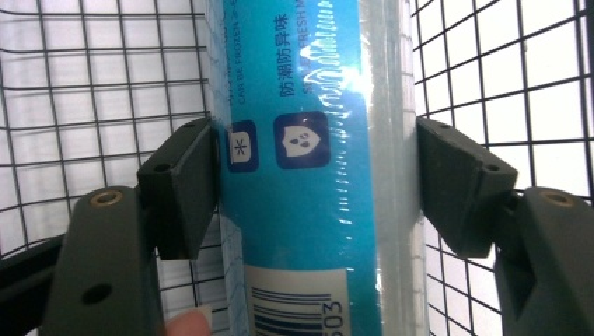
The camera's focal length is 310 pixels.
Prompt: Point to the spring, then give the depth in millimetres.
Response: I can't tell, because I don't see any spring.

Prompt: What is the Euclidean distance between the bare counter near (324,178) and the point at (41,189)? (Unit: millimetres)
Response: No bare counter in view, so I can't say.

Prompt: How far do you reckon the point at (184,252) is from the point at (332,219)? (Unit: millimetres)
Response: Approximately 42 millimeters.

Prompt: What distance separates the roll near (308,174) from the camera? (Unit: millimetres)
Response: Approximately 72 millimeters.

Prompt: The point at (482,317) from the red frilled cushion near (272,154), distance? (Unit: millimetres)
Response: I don't see a red frilled cushion.

